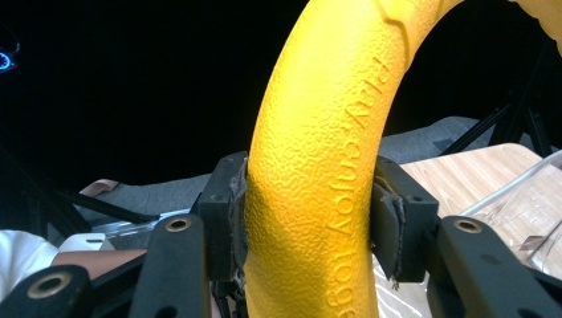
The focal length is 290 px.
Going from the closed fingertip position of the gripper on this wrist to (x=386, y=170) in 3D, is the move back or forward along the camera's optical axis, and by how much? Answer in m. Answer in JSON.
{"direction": "back", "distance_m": 0.025}

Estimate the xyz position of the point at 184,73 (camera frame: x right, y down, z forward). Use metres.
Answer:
(-0.361, -0.321, 1.085)

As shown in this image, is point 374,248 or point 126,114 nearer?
point 374,248

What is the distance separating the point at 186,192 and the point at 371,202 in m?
1.588

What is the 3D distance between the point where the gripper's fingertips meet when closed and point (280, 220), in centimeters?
3.7

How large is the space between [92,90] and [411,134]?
1.544 meters

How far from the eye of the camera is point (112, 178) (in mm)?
1435

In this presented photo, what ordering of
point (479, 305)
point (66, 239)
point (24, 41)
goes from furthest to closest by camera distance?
point (66, 239), point (24, 41), point (479, 305)

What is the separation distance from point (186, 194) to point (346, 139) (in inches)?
62.34

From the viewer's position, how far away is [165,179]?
143.8cm

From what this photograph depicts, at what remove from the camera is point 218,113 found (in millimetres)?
1194

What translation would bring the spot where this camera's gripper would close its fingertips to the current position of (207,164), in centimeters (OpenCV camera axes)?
(-35.6, 2.4, 125.9)

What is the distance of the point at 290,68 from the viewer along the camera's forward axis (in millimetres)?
78

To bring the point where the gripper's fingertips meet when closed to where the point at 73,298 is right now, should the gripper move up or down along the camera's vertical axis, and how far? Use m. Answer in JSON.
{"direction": "down", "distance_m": 0.018}

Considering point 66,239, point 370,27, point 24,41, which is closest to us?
point 370,27

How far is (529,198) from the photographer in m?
0.439

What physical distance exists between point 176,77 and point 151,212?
766 millimetres

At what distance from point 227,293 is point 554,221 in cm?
45.6

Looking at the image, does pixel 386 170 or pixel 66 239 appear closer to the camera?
pixel 386 170

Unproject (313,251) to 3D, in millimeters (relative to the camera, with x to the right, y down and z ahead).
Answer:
(9, 25, 77)

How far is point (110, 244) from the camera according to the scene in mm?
1238

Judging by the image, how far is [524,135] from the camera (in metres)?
1.301

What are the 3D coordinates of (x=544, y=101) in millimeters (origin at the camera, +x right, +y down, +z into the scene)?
(1026, -223, 1114)

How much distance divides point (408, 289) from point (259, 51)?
2.972 ft

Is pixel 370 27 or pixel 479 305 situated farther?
pixel 370 27

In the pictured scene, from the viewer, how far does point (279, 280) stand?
8.1cm

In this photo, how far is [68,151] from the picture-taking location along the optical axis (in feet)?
4.281
